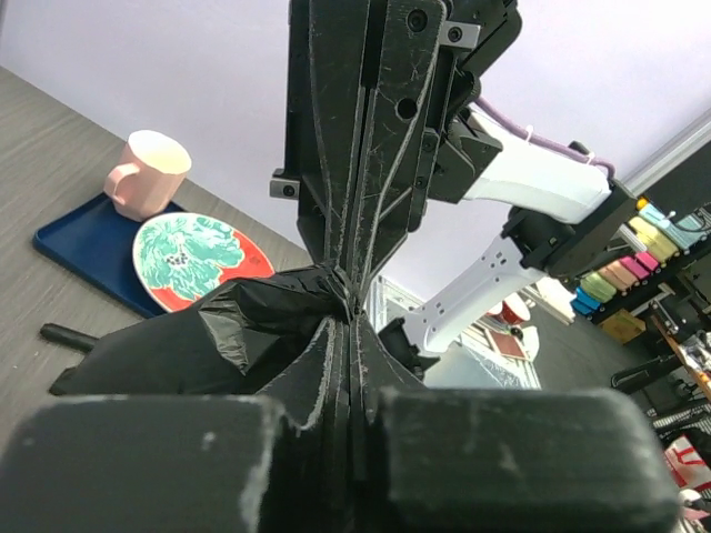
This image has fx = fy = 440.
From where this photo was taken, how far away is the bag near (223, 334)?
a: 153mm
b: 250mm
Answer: a
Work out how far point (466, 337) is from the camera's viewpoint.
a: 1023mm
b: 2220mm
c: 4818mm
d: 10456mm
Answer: a
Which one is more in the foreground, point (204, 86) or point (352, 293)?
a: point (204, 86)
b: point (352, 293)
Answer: b
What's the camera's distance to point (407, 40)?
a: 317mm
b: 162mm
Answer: b
